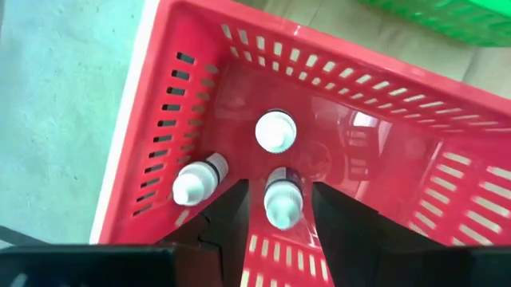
> For moving the white-capped small bottle near (201, 175) to the tiny bottle near (275, 127), state the direction in the image: up or down. Answer in JSON.
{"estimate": "up"}
> Does the tiny bottle near (275, 127) have a width smaller than 7.3 millimetres? Answer in JSON.
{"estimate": false}
> Can you confirm whether the white-capped small bottle near (201, 175) is narrower than 40 millimetres? Answer in JSON.
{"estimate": true}
